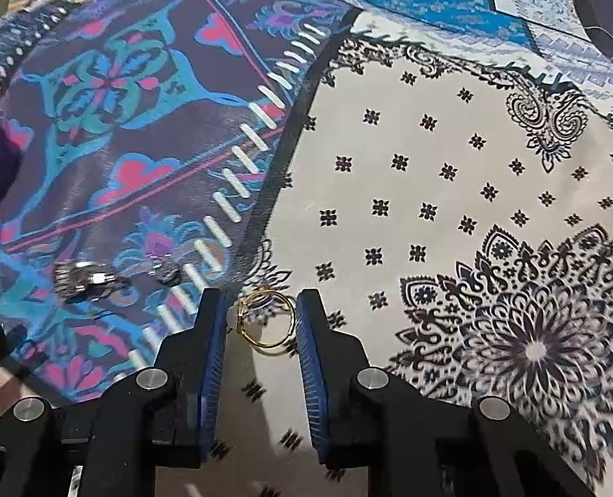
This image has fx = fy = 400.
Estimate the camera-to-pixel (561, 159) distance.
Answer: roughly 0.147 metres
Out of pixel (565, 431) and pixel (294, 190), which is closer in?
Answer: pixel (565, 431)
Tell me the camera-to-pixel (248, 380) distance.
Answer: roughly 0.124 metres
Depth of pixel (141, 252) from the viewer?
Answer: roughly 0.147 metres
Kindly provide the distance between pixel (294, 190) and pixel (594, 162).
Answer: roughly 0.128 metres
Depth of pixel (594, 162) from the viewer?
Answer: roughly 0.134 metres
